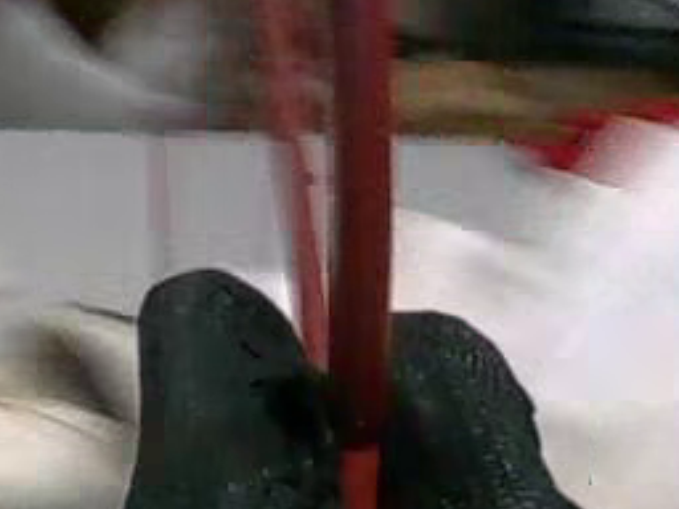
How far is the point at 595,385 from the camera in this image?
0.856ft

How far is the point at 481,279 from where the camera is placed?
39.6 cm

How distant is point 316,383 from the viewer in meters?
0.080

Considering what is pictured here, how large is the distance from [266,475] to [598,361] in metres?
0.214

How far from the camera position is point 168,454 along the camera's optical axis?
7.1cm

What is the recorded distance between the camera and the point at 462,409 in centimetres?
7.7

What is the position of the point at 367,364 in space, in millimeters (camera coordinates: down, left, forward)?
(8, -2, 79)

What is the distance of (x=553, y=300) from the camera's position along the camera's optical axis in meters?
0.300

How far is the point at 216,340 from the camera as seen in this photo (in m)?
0.081

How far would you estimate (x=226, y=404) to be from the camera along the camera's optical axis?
73 mm

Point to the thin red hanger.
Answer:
[351,35]

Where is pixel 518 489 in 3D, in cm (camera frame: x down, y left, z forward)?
(1.5, -1.1, 7.0)
